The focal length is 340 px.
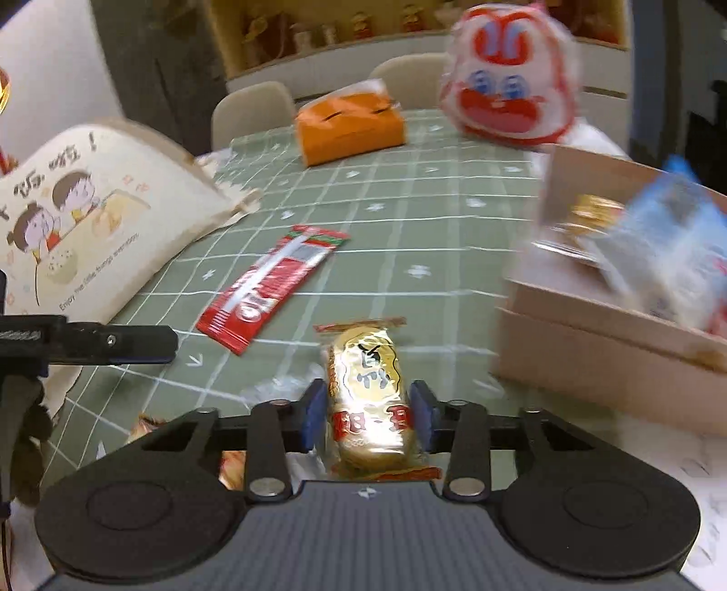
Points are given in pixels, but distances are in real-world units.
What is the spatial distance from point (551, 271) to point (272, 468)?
0.23m

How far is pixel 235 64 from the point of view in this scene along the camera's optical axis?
119.0cm

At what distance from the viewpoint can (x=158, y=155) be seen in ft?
1.07

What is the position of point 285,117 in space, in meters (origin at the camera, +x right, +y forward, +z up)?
(-0.324, 1.150, 0.739)

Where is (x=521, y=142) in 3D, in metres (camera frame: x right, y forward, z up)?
(0.211, 0.393, 0.226)

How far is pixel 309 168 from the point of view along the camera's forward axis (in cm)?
45.9

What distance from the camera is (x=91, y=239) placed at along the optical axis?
0.27 m

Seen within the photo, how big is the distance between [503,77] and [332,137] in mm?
254

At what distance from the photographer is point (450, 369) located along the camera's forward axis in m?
0.19

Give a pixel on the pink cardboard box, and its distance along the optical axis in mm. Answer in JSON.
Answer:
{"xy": [605, 350], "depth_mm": 127}

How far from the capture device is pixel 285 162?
1.661 ft

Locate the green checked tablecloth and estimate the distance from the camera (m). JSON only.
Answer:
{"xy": [409, 218], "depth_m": 0.307}

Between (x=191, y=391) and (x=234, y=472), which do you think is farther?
(x=191, y=391)

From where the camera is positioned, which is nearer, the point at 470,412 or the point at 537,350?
the point at 470,412

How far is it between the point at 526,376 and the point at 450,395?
0.04 m

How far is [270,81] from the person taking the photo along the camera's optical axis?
117.5 cm

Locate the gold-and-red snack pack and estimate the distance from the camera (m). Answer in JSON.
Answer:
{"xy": [369, 400], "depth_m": 0.127}

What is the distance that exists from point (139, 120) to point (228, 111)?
82.6 cm

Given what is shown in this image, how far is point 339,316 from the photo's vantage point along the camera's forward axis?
0.23 m

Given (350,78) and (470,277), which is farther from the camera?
(350,78)
